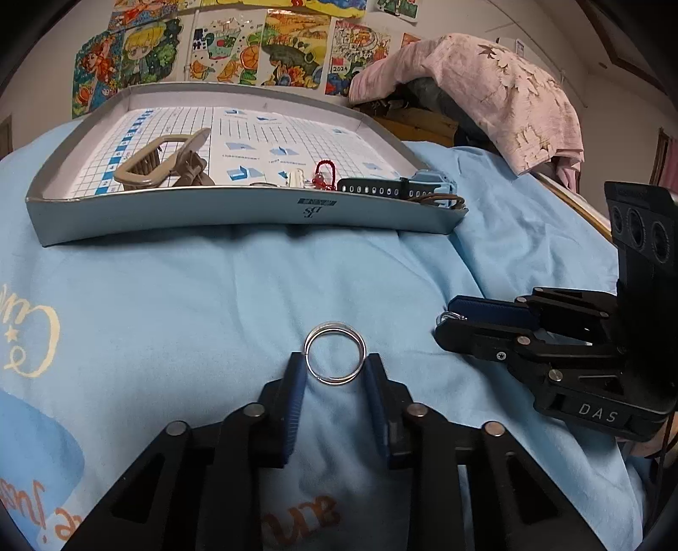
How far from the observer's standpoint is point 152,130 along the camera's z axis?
0.160 metres

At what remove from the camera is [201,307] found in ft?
0.332

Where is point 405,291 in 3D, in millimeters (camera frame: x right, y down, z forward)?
(39, -2, 143)

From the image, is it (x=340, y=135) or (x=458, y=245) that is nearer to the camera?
(x=458, y=245)

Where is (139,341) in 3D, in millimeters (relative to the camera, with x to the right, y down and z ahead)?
(-76, 18, 79)

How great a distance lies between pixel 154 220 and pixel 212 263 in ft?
0.136

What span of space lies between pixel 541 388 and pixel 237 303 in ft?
0.452

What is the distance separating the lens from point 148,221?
0.349 ft

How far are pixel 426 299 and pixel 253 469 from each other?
0.402ft

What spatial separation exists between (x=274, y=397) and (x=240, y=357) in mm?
21

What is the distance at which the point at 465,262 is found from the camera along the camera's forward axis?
0.601 ft

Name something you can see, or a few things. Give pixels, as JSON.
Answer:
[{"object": "double-band ring", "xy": [334, 358]}]

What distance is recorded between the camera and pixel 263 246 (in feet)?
0.462

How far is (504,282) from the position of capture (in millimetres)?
168

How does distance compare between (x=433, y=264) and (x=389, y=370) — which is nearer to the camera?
(x=389, y=370)

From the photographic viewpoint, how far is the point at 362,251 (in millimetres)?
162

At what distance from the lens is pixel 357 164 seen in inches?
9.73

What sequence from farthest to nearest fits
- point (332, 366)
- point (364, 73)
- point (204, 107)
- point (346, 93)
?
point (346, 93) > point (364, 73) > point (204, 107) > point (332, 366)
